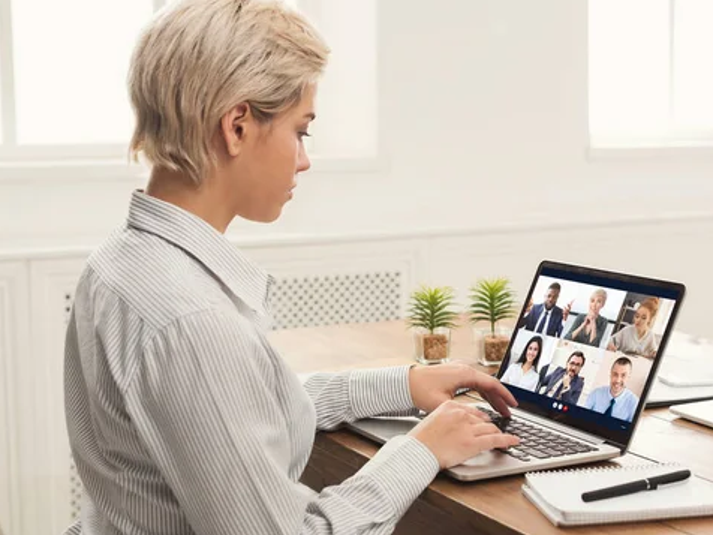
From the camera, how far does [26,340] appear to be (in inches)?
132

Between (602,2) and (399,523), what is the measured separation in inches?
127

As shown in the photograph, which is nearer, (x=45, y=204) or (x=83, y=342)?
(x=83, y=342)

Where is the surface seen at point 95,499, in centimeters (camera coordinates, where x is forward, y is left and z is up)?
(153, 31, -28)

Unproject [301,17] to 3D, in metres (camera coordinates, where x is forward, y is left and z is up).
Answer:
(1.55, 0.07, 0.31)

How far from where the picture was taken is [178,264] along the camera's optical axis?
146 centimetres

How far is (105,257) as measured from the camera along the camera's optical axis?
150 cm

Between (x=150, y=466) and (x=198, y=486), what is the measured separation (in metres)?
0.11

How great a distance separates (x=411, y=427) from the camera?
1874mm

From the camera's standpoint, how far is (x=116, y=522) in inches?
58.6

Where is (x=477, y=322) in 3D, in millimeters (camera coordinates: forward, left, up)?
(2410, -230, -106)

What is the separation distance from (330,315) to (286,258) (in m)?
0.23

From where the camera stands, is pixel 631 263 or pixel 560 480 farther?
pixel 631 263

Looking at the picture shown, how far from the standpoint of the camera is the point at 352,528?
1443 mm

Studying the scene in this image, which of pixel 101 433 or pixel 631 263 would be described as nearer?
pixel 101 433

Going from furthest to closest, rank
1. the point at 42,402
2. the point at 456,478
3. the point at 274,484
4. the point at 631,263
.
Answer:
1. the point at 631,263
2. the point at 42,402
3. the point at 456,478
4. the point at 274,484

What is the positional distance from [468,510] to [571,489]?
0.41ft

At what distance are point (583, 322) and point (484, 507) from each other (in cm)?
41

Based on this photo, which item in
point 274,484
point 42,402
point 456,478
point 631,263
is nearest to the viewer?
point 274,484

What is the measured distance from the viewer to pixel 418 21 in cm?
387

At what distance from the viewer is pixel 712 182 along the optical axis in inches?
180

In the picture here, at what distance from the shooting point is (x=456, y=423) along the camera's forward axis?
1.63m

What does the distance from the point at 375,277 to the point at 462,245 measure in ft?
1.07
